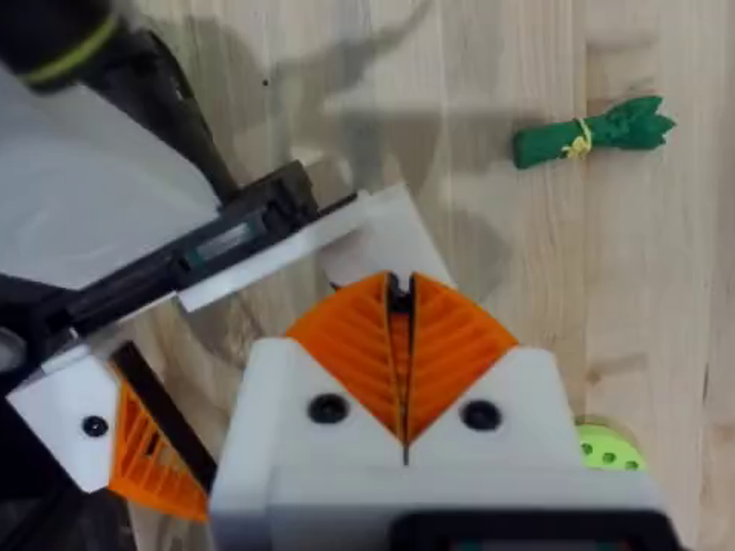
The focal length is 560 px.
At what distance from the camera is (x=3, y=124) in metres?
0.117

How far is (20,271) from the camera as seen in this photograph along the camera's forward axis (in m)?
0.162

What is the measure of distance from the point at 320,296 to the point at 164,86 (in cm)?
22.1

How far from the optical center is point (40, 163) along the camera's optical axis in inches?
5.14

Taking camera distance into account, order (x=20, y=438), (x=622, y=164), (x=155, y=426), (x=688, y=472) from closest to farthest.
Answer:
1. (x=155, y=426)
2. (x=622, y=164)
3. (x=688, y=472)
4. (x=20, y=438)

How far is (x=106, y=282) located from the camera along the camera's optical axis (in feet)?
0.636

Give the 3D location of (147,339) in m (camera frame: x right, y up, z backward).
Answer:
(-0.158, -0.046, -0.411)

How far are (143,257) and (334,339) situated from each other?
72mm

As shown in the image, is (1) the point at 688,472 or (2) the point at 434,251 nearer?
(2) the point at 434,251

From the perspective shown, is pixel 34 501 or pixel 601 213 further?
pixel 34 501

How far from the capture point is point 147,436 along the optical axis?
0.788ft

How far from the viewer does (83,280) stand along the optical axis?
0.183m

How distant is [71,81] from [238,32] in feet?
0.983

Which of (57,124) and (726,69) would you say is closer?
(57,124)

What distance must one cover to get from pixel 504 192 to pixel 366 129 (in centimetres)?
10.3

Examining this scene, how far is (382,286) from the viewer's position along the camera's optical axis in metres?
0.184

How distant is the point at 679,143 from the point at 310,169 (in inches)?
9.83

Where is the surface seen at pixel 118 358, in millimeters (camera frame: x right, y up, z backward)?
(-100, -34, -230)

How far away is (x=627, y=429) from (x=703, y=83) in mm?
255

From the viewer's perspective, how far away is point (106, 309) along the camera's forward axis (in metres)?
0.203

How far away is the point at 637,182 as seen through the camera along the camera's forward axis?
1.232ft

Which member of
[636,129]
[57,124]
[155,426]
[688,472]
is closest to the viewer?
[57,124]

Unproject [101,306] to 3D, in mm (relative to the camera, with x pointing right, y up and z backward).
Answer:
(-93, -11, -201)
